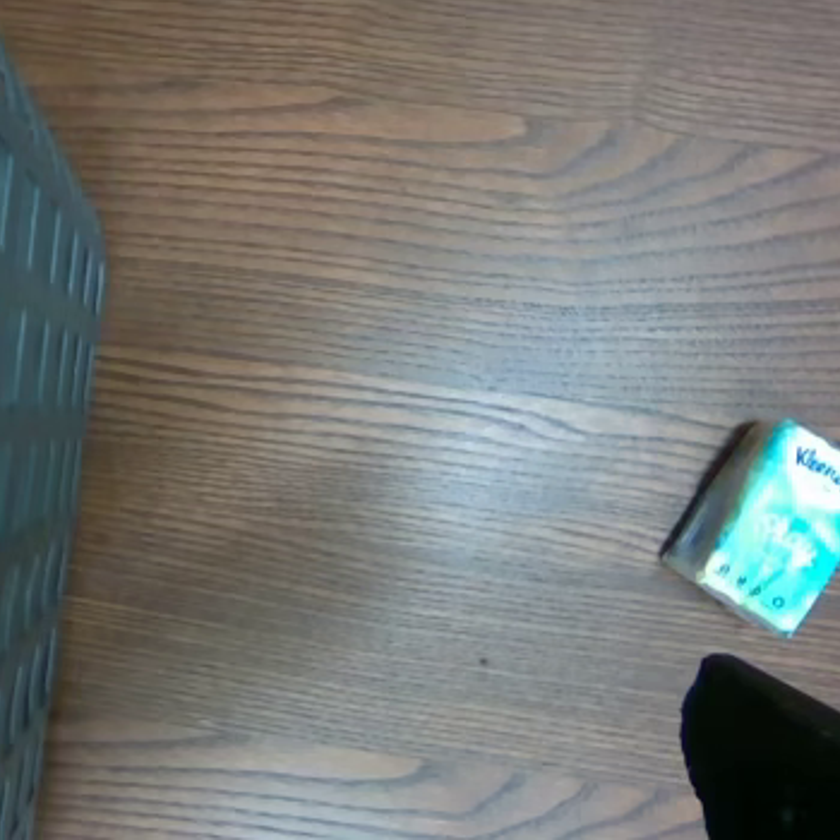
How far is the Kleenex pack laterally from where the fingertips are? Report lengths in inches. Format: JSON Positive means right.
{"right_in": 7.3}
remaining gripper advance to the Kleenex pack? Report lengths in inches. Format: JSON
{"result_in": 7.4}
